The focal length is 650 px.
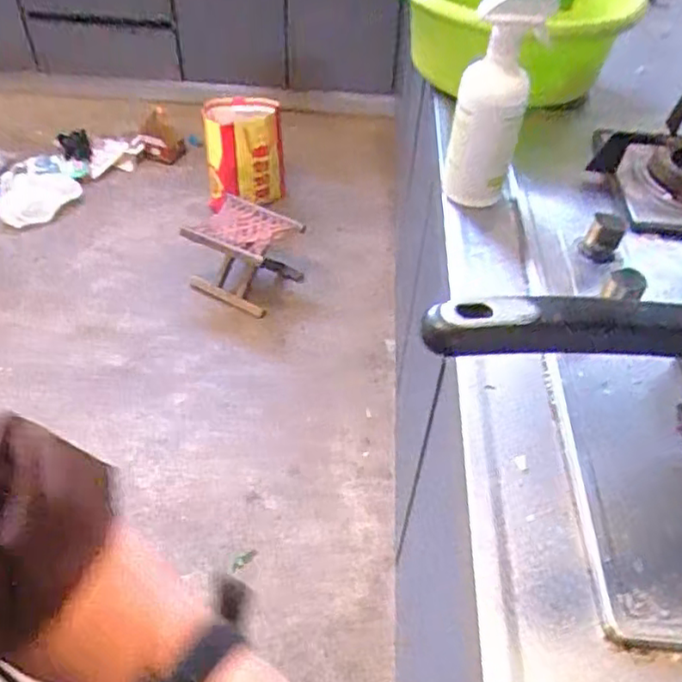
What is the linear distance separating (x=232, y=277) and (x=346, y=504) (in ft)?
2.563

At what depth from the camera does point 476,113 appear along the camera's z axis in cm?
70.0

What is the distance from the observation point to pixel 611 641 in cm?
41.0

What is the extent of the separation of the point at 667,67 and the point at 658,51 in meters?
0.031

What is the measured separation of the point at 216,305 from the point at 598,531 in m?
1.554

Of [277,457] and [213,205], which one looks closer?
[277,457]

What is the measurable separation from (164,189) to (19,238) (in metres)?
0.456

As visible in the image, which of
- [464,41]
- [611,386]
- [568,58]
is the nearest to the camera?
[611,386]

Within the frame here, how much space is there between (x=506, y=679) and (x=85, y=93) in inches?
98.97

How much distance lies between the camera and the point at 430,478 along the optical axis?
1175 mm

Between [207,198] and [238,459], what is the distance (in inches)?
36.26

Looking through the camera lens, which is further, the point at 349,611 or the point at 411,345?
the point at 411,345

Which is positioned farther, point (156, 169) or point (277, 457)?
point (156, 169)

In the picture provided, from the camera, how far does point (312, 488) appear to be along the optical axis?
148.1 cm

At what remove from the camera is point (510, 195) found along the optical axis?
29.58 inches

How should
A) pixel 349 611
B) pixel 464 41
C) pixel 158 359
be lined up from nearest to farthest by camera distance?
1. pixel 464 41
2. pixel 349 611
3. pixel 158 359

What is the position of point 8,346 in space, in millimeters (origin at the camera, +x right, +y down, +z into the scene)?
(-877, 14, 1706)

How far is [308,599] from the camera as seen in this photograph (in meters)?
1.282

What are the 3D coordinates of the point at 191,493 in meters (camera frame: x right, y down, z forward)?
(-0.338, 0.344, 1.451)

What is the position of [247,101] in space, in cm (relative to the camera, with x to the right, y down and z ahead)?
(-29.4, -74.8, 204.6)

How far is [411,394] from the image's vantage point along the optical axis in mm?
1506

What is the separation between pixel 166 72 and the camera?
2.276m

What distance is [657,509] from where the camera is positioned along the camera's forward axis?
1.539ft
